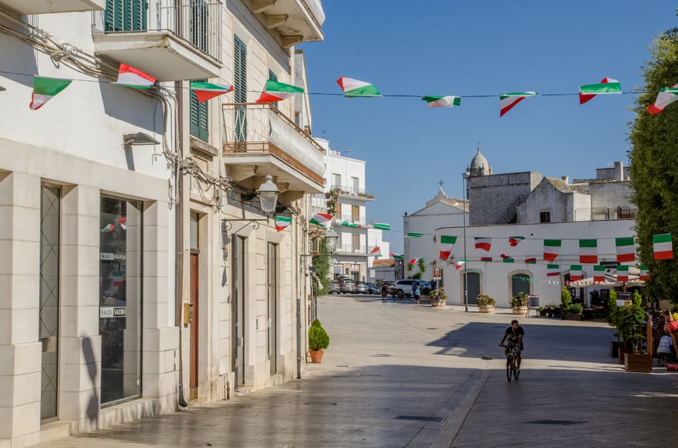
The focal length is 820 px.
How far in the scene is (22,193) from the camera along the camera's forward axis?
27.2 ft

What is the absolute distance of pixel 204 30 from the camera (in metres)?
12.8

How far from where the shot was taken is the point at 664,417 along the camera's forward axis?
12.5 metres

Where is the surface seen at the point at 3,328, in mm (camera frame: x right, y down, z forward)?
(-3300, 1026, 8078)

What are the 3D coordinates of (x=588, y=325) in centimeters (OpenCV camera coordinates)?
(1255, 510, 4122)

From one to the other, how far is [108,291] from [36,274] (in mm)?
1970

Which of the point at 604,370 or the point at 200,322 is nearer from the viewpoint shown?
the point at 200,322

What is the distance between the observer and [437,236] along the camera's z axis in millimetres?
62719

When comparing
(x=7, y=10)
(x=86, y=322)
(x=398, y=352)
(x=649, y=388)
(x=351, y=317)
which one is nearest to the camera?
(x=7, y=10)

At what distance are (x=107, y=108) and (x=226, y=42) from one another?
4937 mm

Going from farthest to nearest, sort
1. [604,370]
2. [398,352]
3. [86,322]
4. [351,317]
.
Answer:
1. [351,317]
2. [398,352]
3. [604,370]
4. [86,322]

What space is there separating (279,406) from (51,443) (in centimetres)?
536

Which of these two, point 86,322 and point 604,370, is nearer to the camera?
point 86,322

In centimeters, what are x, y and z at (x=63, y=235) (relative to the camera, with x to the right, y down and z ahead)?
(-317, 13, 945)

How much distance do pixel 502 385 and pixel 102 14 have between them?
12290 millimetres

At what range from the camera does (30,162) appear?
332 inches

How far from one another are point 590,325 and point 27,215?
122 ft

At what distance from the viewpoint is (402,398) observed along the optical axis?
50.9ft

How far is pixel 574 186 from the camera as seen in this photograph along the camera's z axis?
63.2m

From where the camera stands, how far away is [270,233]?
1812 cm

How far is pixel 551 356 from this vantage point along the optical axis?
27000mm

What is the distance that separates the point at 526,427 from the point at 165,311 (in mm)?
5305

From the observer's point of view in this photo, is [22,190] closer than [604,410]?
Yes
